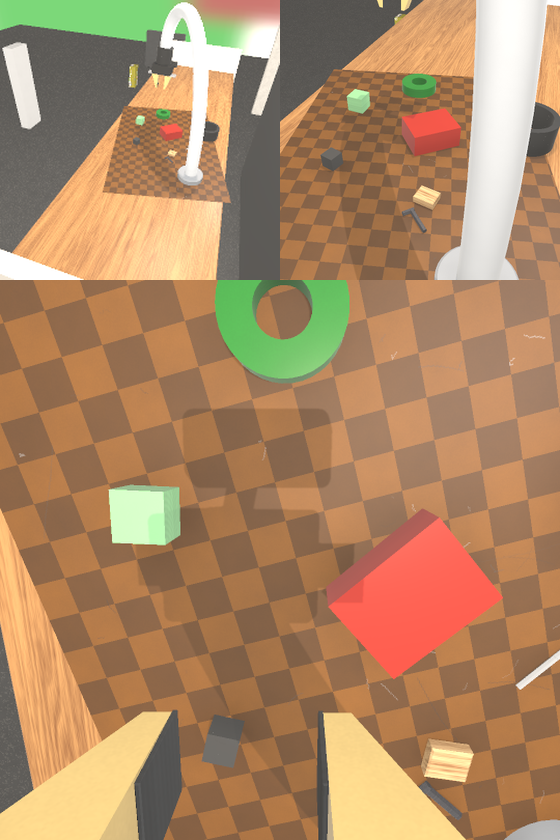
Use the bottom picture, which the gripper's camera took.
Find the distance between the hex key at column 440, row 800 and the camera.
About 31.6 cm
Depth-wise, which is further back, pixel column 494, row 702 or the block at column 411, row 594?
Pixel column 494, row 702
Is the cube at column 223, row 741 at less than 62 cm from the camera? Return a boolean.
True
